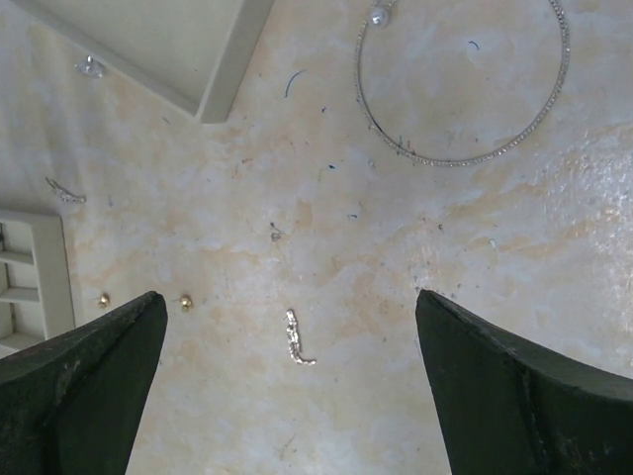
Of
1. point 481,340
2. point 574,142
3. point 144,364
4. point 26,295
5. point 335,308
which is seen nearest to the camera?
point 481,340

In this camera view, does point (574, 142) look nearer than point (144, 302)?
No

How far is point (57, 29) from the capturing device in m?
0.315

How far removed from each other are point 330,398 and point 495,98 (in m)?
0.224

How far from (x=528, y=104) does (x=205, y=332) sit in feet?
0.897

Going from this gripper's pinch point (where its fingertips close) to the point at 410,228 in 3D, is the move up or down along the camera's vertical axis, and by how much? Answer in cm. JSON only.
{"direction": "up", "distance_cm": 2.7}

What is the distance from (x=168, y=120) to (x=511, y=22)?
9.00 inches

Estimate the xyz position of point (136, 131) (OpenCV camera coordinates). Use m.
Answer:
(-0.138, -0.082, 0.324)

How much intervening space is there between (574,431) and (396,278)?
8.16 inches

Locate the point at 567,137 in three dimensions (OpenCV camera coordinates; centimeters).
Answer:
(12.9, -5.2, 22.3)

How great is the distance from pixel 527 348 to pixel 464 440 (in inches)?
1.24

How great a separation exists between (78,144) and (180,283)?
0.145 meters

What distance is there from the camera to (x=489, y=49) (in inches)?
8.95

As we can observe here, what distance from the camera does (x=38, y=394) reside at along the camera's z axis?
73 millimetres

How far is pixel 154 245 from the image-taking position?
0.342m

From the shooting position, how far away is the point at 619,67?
20.9cm

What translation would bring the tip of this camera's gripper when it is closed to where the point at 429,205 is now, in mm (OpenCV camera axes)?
(76, -40, 107)

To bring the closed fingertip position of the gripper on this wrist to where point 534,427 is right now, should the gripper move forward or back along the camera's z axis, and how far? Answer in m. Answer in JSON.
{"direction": "back", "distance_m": 0.072}

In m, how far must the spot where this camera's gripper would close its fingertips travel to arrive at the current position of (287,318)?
0.165

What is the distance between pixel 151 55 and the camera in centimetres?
30.3

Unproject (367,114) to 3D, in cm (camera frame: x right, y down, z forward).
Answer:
(3.0, -7.3, 25.7)

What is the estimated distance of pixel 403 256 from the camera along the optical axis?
26.8cm

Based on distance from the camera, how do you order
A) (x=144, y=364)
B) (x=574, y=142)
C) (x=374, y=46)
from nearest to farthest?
(x=144, y=364) → (x=574, y=142) → (x=374, y=46)

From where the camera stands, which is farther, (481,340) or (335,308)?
(335,308)

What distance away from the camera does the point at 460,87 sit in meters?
0.236

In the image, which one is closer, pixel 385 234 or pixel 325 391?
pixel 385 234

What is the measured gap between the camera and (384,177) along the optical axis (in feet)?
0.859
